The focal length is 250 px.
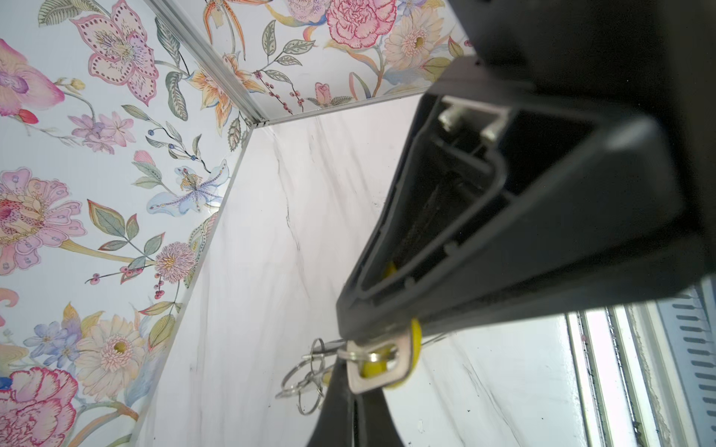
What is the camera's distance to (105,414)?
0.48 metres

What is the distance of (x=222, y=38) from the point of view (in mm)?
631

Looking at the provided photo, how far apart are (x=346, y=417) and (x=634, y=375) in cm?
40.9

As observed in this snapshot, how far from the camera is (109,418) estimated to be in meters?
0.49

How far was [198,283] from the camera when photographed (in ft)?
1.95

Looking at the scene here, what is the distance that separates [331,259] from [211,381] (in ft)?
1.02

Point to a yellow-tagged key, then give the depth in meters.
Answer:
[378, 367], 0.071 meters

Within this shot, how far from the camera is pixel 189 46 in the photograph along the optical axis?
0.64 metres

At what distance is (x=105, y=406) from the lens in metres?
0.48

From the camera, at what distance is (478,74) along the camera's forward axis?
0.224 ft

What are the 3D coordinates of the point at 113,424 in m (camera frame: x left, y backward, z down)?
(0.470, -0.492, 0.381)

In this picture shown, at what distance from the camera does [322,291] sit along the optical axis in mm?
468

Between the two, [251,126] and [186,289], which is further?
[251,126]

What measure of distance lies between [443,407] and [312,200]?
0.42 meters

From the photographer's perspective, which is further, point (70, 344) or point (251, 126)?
point (251, 126)

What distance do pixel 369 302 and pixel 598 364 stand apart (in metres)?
0.39

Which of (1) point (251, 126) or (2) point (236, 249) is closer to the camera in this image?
(2) point (236, 249)

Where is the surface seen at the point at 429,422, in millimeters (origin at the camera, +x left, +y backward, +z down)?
(-99, -332, 254)
